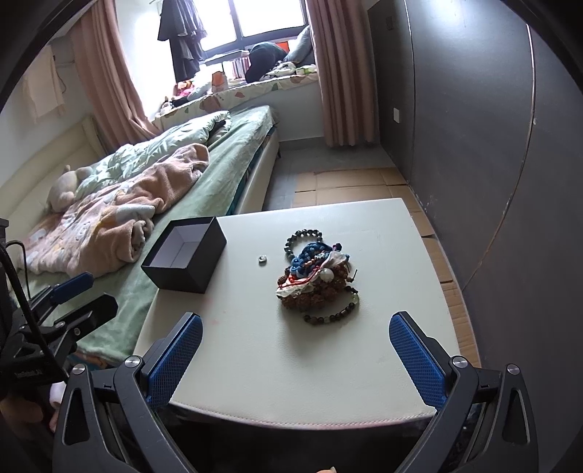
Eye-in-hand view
From the camera, how far is the green sheet at 226,174? (in cm) Answer: around 67.9 cm
40 cm: is the pale table at 291,364 farther than that from the camera? Answer: no
Say whether pixel 152,109 is located less than 60 cm from the camera that shot this. Answer: no
What's the camera depth reading for pixel 219,334? (in cm) Answer: around 26.8 cm
Along the viewing direction, how far away is pixel 315,432? (in cm) Answer: around 17.4 cm
